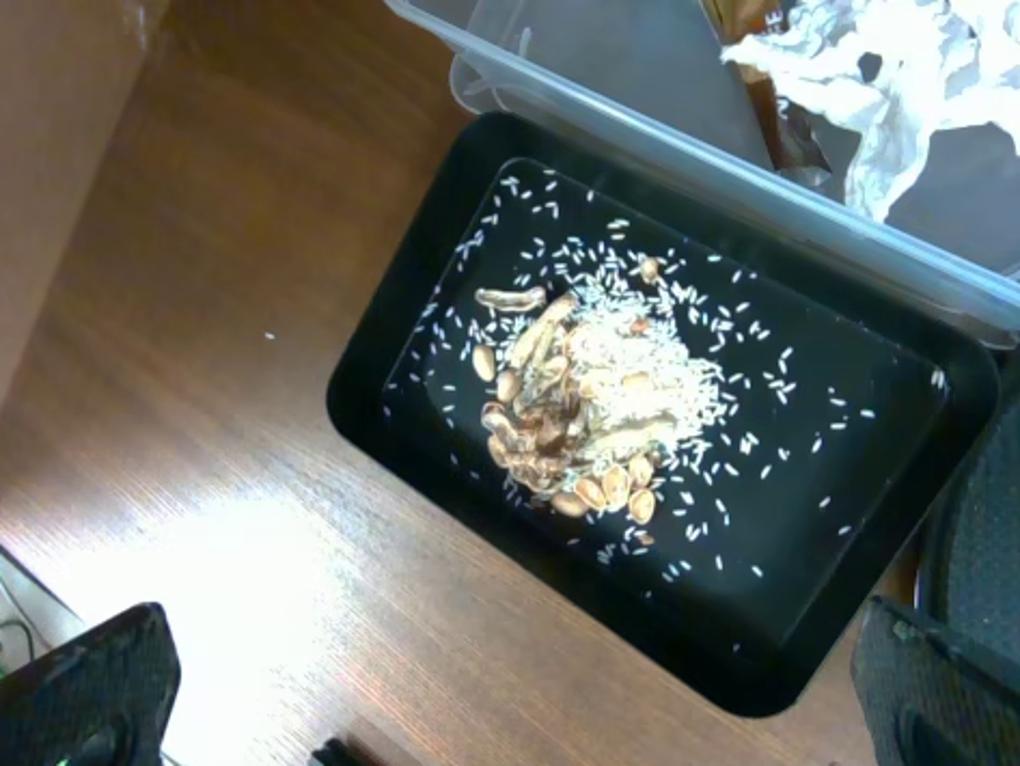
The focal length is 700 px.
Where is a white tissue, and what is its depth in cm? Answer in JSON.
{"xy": [973, 52], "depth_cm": 27.7}
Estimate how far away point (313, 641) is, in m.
0.425
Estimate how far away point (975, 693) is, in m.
0.071
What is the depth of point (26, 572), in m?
0.514
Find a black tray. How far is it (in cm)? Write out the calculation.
Position in the image: (738, 624)
Opposite edges: (412, 226), (894, 556)
Size in pixels = sqrt((894 - 412)**2 + (556 - 226)**2) = 584 px
Real size ~ 28.2 cm
Distance = focal length * real size / size in pixels = 700 * 28.2 / 584 = 33.8 cm
